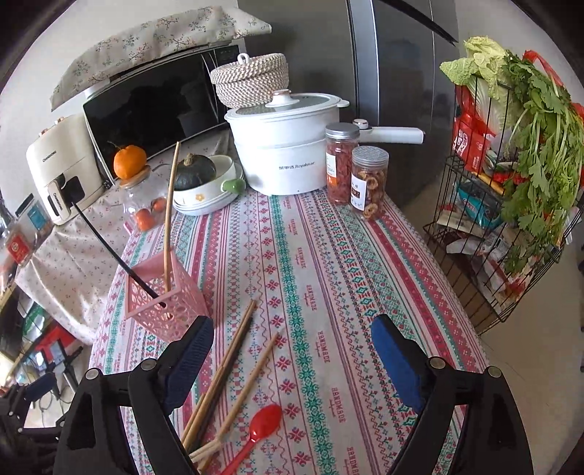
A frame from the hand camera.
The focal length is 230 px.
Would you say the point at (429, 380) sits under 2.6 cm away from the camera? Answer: nope
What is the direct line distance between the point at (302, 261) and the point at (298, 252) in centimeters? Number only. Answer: 2.0
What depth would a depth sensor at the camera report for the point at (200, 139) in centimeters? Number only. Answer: 55.9
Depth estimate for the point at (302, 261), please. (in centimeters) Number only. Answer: 33.6
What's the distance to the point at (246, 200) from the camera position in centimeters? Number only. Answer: 46.0
